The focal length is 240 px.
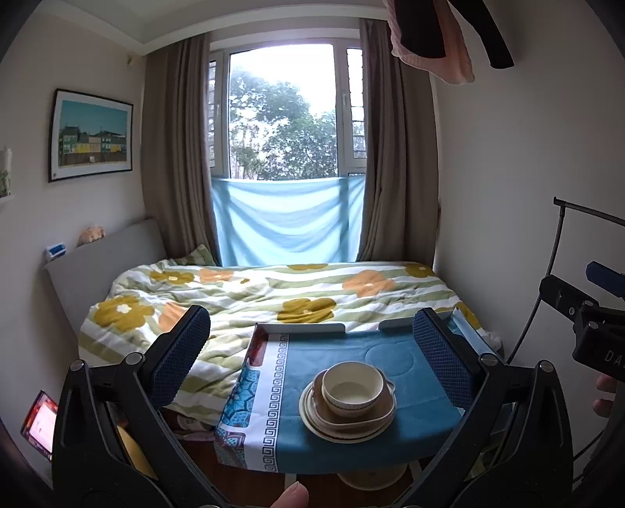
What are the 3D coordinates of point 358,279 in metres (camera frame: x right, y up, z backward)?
(0.265, -0.229, -1.397)

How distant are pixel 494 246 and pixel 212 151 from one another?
2.010 meters

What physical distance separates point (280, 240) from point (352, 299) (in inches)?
34.10

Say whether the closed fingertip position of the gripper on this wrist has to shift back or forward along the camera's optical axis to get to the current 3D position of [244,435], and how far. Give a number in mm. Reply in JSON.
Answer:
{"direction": "forward", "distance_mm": 211}

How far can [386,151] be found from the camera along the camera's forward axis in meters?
1.505

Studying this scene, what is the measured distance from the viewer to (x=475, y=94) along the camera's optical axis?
3.000 ft

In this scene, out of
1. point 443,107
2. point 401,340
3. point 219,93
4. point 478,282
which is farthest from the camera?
point 219,93

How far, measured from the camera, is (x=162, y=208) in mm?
1630

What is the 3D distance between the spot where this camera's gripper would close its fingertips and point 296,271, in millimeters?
1402

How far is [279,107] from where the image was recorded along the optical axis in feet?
5.457

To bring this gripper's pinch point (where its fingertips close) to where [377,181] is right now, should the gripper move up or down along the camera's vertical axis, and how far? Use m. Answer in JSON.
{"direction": "up", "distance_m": 0.448}

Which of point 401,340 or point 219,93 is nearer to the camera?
point 401,340

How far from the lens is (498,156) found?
85.4 cm

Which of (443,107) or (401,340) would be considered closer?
(401,340)

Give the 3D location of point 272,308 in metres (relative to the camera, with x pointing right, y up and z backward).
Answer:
(-0.199, -0.328, -1.131)

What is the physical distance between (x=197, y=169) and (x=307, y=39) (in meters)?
1.403

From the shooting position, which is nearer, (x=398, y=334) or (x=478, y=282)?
(x=398, y=334)

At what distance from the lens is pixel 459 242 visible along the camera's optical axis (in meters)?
1.293

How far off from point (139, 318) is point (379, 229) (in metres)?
1.552

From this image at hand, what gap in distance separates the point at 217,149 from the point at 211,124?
0.750ft

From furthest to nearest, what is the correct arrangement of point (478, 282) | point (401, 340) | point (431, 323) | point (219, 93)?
1. point (219, 93)
2. point (478, 282)
3. point (401, 340)
4. point (431, 323)

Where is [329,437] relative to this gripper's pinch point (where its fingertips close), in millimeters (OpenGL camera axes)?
(29, -314, -191)

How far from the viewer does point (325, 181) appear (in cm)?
179.7

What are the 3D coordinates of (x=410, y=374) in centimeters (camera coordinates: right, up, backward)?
(24.1, -33.2, -49.5)

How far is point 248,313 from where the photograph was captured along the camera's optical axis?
3.595 ft

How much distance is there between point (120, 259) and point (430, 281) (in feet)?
6.282

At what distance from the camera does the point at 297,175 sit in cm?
180.4
